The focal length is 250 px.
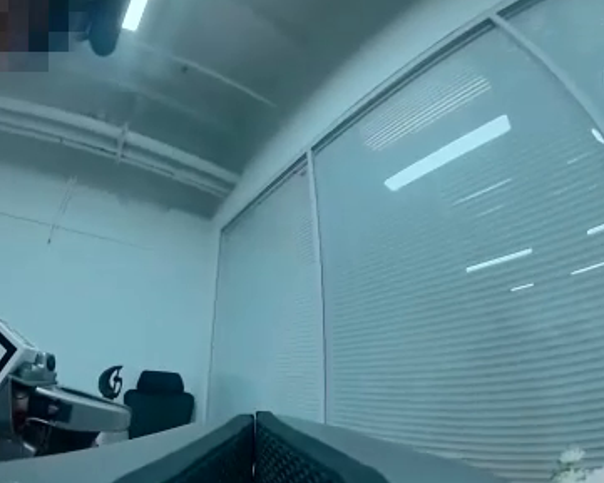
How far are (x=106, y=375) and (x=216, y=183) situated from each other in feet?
5.580

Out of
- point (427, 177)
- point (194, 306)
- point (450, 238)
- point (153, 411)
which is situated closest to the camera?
point (450, 238)

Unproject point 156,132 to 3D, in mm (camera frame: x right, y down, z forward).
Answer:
(-1277, -1052, 2045)

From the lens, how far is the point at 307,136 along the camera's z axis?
59.75 inches

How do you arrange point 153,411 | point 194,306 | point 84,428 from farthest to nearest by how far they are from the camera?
point 194,306
point 153,411
point 84,428

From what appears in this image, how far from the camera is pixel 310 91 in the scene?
1.662 meters

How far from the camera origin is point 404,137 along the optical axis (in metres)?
1.014

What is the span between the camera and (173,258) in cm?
196.0

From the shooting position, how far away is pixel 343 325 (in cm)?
95.2

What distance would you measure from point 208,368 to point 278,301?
0.912 metres

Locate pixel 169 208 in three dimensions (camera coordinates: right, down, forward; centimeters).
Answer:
(-119.3, -34.3, 213.5)

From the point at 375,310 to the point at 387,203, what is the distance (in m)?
0.408

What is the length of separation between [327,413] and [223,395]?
88.7 centimetres

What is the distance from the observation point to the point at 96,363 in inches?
48.82

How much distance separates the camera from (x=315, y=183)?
135.8cm

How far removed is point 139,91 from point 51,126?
812 mm

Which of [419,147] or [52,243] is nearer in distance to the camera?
[419,147]

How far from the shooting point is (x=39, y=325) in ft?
3.545

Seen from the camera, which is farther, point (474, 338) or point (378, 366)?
point (378, 366)

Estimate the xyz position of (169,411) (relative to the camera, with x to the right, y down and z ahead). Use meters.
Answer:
(-0.916, 1.203, 1.367)

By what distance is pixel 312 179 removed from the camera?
1.366 metres

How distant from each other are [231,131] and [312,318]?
199.4 cm

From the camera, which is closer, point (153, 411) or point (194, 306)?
point (153, 411)
